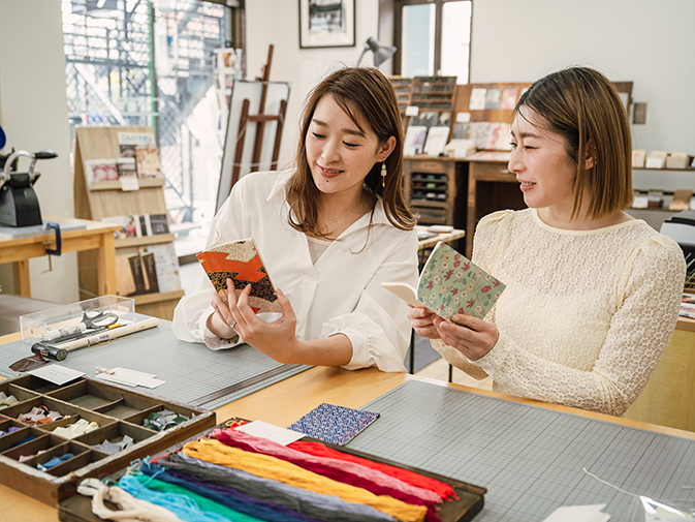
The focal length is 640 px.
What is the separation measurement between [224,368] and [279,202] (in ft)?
1.63

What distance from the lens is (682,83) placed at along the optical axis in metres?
4.81

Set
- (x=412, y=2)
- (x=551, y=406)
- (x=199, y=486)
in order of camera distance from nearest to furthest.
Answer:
(x=199, y=486) → (x=551, y=406) → (x=412, y=2)

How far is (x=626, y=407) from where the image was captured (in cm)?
132

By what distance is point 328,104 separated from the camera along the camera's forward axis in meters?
1.58

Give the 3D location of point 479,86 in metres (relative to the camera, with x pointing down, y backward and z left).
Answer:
(-1.48, -5.45, -1.12)

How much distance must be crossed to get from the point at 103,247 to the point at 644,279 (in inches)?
110

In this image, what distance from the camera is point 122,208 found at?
13.2 feet

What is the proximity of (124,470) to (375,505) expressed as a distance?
366 millimetres

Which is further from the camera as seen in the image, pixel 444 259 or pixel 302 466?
pixel 444 259

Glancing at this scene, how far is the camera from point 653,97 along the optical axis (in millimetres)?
4908

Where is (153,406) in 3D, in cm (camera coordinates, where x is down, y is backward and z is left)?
(26, -114, 34)

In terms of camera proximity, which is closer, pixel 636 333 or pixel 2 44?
pixel 636 333

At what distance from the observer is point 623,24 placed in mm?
4970

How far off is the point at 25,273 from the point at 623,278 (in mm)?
3225

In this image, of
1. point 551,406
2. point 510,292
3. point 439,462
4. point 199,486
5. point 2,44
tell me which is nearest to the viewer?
point 199,486

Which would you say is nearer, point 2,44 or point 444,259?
point 444,259

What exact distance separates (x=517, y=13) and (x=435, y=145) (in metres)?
1.26

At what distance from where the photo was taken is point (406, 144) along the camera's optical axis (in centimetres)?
565

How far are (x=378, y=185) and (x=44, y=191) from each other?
114 inches

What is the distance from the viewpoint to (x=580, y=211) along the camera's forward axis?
1.48 meters

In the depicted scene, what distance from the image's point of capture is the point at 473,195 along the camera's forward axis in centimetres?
533

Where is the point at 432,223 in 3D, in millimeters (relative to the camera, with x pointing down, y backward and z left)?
(-318, -5505, -724)
